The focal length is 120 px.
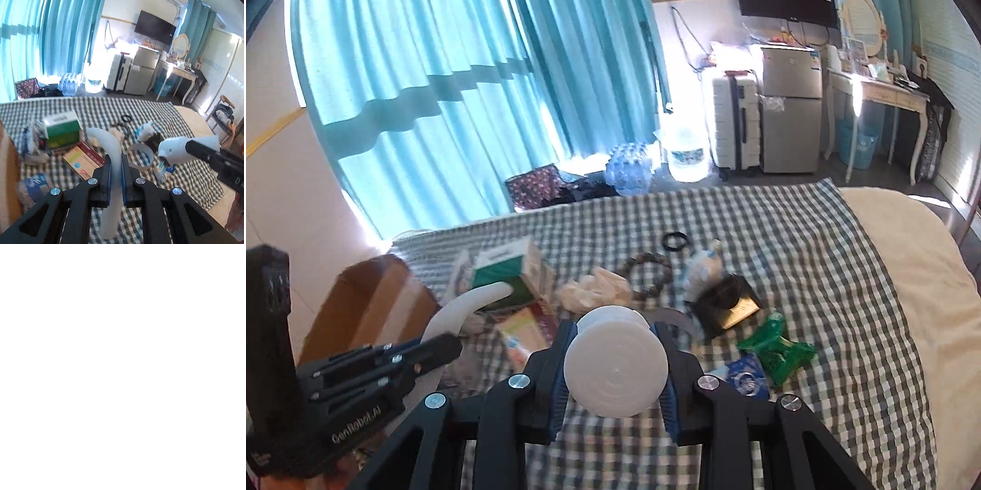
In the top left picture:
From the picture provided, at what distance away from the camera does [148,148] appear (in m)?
0.342

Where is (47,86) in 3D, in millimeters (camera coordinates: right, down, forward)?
(-1037, -509, 1396)

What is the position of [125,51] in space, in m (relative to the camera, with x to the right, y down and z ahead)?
(0.056, -0.970, 1.452)

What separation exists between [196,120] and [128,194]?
692 mm

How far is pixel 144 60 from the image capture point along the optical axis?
5.015 ft

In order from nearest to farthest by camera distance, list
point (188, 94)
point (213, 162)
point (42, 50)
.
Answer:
point (213, 162) → point (42, 50) → point (188, 94)

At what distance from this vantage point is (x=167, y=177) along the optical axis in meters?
0.299

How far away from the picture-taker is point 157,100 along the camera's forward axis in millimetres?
2006

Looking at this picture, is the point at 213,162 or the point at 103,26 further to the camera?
the point at 103,26

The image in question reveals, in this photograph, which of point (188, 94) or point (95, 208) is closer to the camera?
point (95, 208)

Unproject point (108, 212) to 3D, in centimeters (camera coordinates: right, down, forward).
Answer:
(-1.1, 8.1, 8.6)

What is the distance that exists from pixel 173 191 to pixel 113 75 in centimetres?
166.0

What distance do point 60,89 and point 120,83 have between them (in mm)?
840

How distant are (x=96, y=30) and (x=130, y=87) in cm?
105.5

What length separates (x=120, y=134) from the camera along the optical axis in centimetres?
33.1

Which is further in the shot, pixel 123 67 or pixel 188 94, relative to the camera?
pixel 188 94

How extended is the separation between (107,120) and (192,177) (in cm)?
36.4

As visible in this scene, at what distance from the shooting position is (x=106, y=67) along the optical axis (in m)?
1.608

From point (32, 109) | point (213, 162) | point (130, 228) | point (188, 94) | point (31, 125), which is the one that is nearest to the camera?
point (213, 162)

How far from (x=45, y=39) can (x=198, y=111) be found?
3.133 metres

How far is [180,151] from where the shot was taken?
0.508 feet

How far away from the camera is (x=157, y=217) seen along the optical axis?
46mm

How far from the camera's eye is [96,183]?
74 mm
